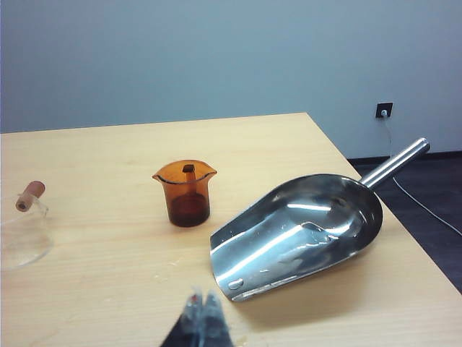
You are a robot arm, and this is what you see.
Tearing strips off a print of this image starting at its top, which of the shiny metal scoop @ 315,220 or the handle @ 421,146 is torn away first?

the handle

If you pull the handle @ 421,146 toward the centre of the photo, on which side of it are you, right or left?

left

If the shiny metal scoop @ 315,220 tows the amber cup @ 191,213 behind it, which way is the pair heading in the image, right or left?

right

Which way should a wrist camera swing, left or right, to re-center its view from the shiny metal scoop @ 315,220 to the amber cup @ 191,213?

left

